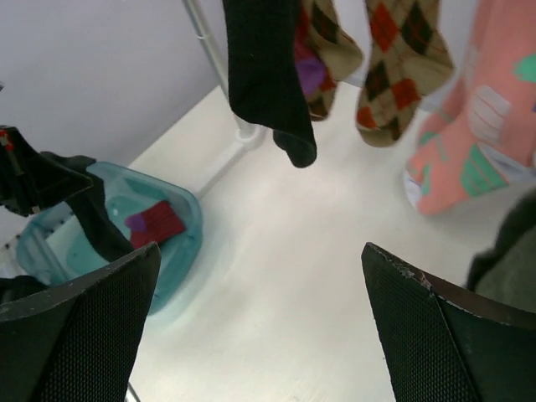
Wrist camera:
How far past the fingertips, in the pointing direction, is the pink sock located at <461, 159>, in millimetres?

205 mm.

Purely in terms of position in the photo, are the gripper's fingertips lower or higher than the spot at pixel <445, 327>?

Higher.

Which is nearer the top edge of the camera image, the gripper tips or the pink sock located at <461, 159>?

The pink sock located at <461, 159>.

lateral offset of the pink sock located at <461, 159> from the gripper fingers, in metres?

0.232 m to the right.

